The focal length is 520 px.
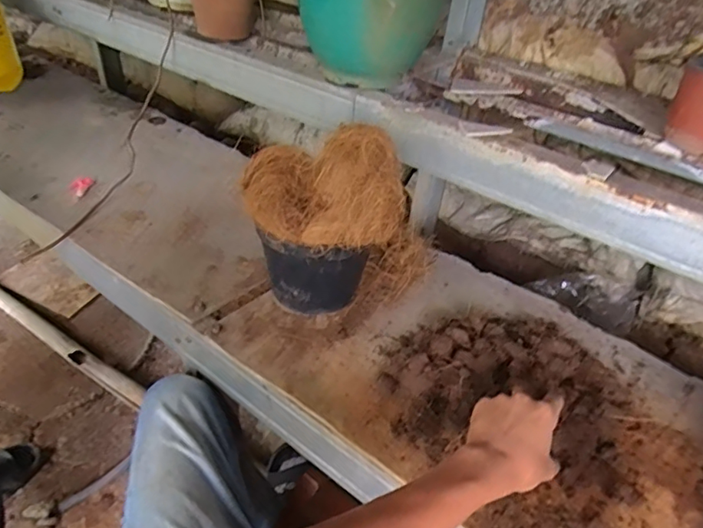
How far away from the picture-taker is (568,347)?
2.163 ft

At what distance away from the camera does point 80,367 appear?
1.360 metres

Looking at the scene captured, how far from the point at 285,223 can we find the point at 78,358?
103.9 centimetres

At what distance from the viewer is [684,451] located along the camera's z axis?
599 mm

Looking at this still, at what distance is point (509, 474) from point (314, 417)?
0.234 meters

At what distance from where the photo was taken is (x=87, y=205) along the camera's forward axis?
930 millimetres

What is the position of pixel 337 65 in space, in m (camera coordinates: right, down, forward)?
(-0.020, -0.282, 0.744)

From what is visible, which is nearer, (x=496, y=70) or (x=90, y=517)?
(x=496, y=70)

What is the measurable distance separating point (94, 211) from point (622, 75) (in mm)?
948

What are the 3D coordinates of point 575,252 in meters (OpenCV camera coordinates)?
(0.499, -0.027, 1.168)

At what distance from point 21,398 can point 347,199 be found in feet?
3.794

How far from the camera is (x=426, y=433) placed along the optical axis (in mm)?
576

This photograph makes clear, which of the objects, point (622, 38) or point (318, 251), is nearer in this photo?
point (318, 251)

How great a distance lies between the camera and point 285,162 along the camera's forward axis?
0.668 m

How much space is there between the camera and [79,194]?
3.117 ft

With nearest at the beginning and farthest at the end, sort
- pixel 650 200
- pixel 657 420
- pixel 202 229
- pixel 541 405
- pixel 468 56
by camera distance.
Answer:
1. pixel 541 405
2. pixel 650 200
3. pixel 657 420
4. pixel 202 229
5. pixel 468 56

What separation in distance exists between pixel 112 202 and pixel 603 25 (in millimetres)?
929

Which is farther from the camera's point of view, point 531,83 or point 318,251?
point 531,83

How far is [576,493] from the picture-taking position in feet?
1.780

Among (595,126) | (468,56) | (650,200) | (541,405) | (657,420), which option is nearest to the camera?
(541,405)

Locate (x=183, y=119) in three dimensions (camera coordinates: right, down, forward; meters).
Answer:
(-0.599, -0.516, 1.871)

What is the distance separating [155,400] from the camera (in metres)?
0.658

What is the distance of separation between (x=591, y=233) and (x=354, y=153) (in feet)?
0.984
